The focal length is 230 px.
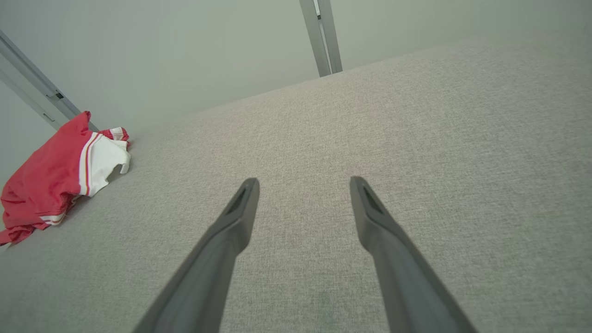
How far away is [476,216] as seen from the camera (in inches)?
6.52

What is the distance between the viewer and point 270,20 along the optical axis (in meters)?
0.64

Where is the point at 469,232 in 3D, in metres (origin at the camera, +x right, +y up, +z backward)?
(0.124, -0.048, -0.160)

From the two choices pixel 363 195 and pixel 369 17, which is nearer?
pixel 363 195

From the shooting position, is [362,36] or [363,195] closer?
[363,195]

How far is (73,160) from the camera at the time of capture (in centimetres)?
40.0

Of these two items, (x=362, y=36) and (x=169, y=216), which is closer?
(x=169, y=216)

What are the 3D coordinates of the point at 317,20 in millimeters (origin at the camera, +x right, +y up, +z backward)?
(60, 405, -629)

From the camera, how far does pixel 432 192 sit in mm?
188

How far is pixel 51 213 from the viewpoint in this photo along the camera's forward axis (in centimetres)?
33.7

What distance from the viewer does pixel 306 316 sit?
161 millimetres

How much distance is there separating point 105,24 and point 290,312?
3.091 ft

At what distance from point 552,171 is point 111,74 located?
3.600 feet

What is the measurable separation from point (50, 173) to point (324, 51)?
69.5 centimetres

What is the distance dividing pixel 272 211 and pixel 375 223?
0.16 metres

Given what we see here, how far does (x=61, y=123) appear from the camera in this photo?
81.5cm

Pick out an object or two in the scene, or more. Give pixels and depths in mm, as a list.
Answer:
- garment [51,180]: 360 mm

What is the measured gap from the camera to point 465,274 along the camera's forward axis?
146 millimetres
